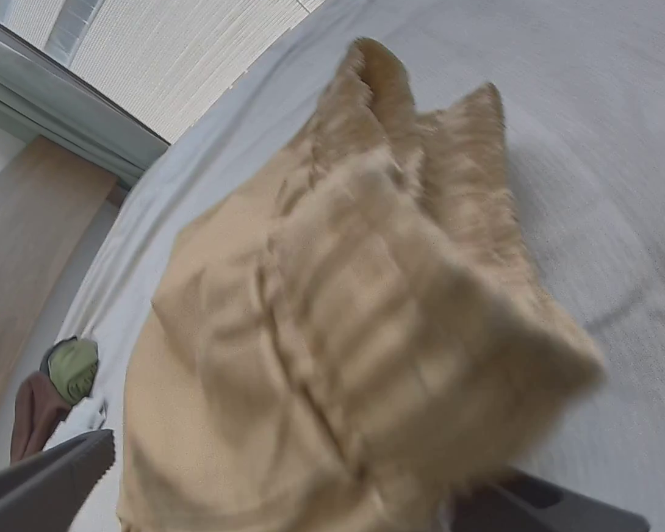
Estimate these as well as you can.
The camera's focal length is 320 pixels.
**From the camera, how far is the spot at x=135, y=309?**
approximately 347 mm

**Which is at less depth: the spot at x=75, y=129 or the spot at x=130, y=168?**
the spot at x=75, y=129

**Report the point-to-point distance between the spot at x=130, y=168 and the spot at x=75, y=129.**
approximately 267 mm

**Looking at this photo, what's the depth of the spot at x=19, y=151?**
approximately 812 mm

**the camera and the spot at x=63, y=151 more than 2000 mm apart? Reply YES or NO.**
NO

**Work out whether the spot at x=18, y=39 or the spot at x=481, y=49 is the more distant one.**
the spot at x=18, y=39

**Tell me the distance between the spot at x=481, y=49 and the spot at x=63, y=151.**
approximately 1395 mm

